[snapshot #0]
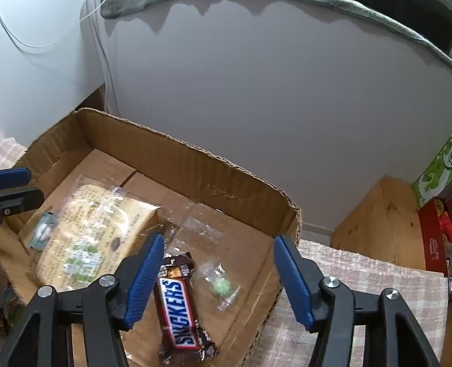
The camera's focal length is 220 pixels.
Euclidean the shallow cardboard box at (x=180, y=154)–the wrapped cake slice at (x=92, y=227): 9.4 centimeters
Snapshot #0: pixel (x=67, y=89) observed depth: 47.3 centimeters
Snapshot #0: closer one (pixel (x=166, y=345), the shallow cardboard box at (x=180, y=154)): pixel (x=166, y=345)
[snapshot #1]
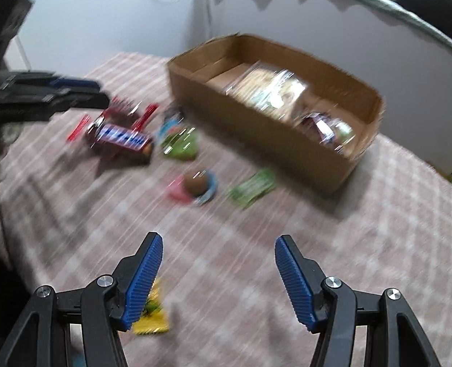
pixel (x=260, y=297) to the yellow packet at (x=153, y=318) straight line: 8.6 centimeters
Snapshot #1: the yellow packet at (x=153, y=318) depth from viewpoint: 14.3 centimeters
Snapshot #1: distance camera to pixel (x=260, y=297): 16.1 centimeters
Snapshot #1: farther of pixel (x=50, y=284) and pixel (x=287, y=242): pixel (x=50, y=284)
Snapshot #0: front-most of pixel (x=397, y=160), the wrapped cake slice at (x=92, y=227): the wrapped cake slice at (x=92, y=227)
